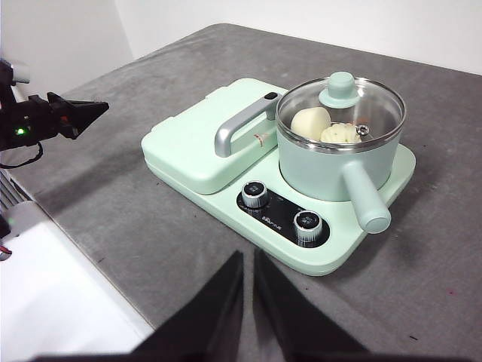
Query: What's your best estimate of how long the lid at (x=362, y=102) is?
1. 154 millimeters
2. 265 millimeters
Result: 1
